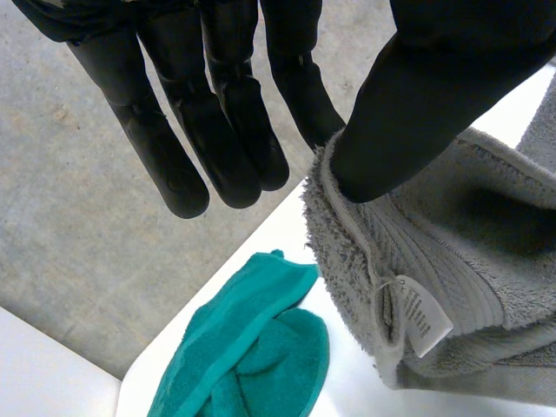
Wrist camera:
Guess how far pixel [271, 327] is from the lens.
approx. 365 mm
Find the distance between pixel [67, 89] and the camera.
approx. 588 mm
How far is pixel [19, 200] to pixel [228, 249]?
approx. 386 mm
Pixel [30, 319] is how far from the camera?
approx. 622 mm
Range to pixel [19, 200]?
approx. 589 mm
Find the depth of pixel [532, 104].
approx. 373 mm
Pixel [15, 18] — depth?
approx. 551 mm
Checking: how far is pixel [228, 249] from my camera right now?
approx. 725 mm
